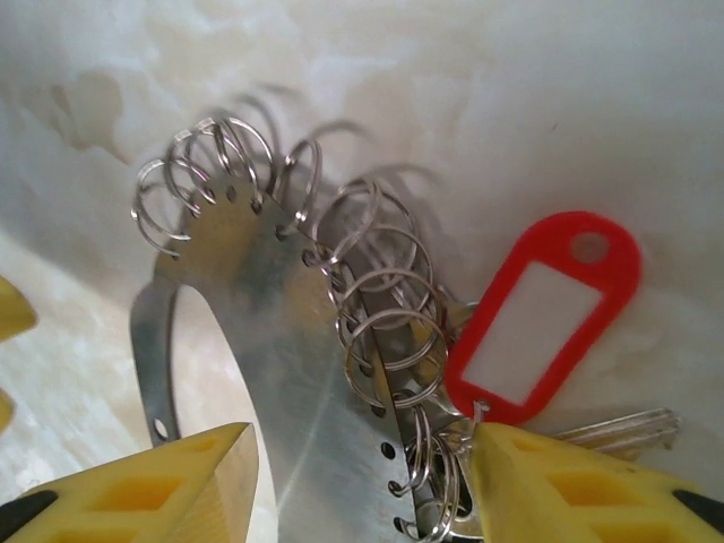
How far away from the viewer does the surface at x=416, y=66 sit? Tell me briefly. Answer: The surface at x=416, y=66 sits 9.0 cm from the camera.
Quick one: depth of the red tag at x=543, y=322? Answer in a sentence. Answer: As far as I can tell, the red tag at x=543, y=322 is 8.7 cm from the camera.
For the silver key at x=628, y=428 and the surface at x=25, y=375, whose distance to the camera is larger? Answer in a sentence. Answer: Comparing how far the silver key at x=628, y=428 and the surface at x=25, y=375 are from the camera, the farther is the surface at x=25, y=375.
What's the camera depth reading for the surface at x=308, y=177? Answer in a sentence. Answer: The surface at x=308, y=177 has a depth from the camera of 10.8 cm.
